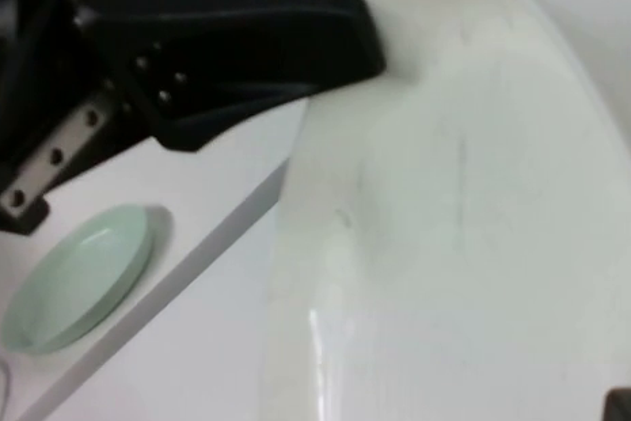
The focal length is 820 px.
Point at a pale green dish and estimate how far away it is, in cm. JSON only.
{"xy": [76, 279], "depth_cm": 76.0}
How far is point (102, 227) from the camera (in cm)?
78.6
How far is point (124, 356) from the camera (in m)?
0.648
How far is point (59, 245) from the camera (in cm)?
79.2
